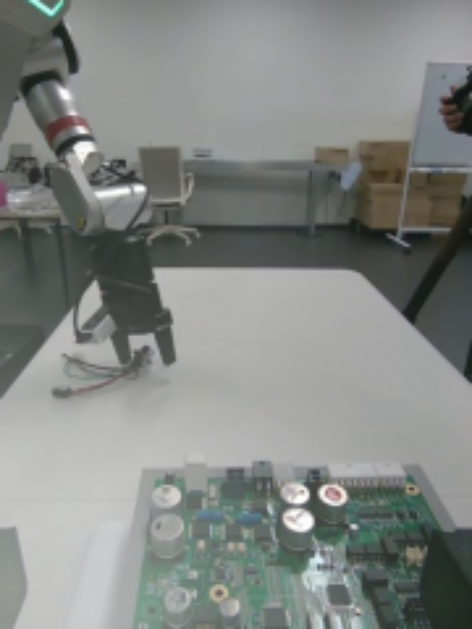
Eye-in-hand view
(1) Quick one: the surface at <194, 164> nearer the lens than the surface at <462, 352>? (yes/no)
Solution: no
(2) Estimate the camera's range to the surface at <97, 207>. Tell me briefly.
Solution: Maybe 0.61m.
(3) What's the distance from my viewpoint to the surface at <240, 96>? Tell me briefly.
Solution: 5.05m.
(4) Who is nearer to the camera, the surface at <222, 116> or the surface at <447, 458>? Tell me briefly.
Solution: Closer: the surface at <447, 458>
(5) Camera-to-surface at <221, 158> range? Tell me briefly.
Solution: 5.28m from the camera.
